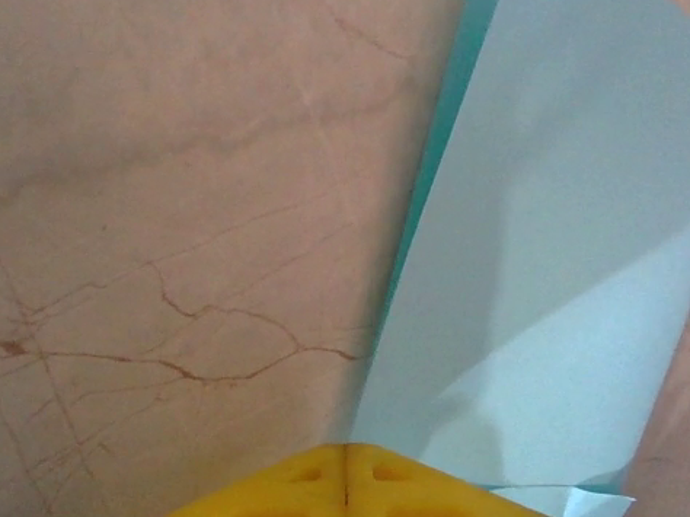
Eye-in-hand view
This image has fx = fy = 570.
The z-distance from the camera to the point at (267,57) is 81mm.
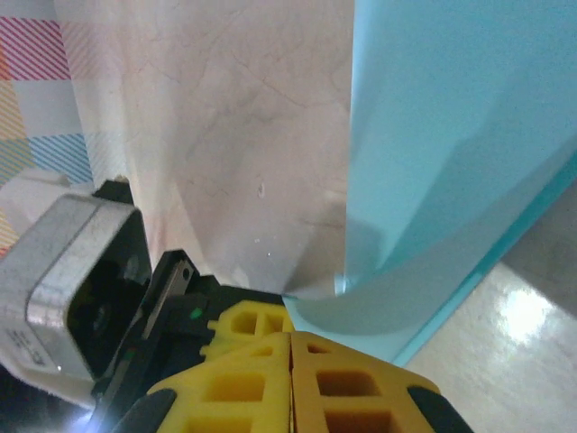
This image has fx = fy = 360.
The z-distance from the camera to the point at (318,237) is 155mm.
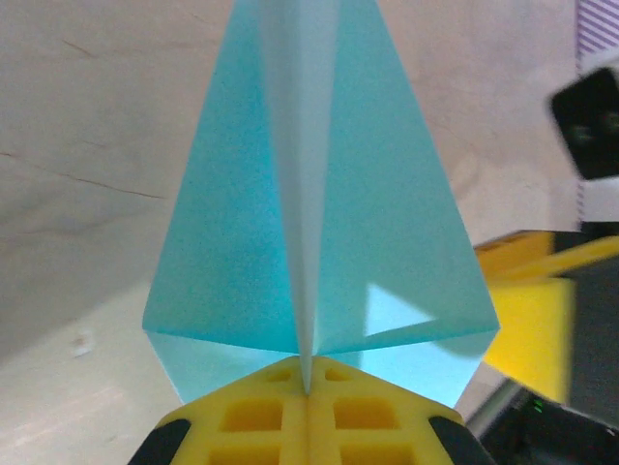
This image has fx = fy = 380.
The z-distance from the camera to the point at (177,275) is 89mm.
